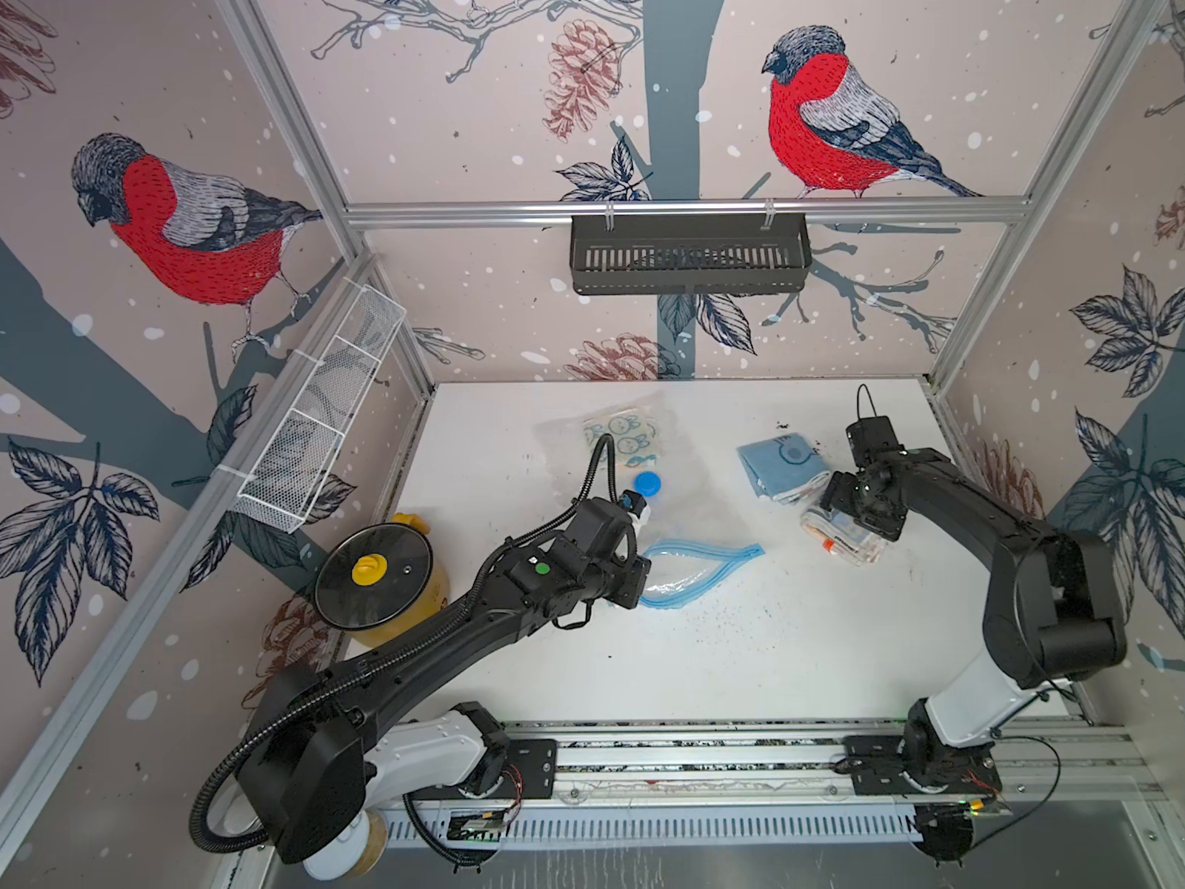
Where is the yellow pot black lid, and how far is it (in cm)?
(373, 573), 79.1 cm
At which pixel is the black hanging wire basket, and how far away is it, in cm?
(610, 254), 95.4 cm
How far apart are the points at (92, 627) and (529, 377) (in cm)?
82.9
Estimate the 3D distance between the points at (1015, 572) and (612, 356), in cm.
90.7
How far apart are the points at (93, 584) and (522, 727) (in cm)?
54.1
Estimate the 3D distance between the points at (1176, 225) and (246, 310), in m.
1.22
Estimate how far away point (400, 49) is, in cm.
78.0
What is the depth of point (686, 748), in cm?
77.7
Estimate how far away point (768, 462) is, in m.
1.07
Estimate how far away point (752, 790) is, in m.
0.73
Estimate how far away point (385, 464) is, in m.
1.14
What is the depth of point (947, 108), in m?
0.84
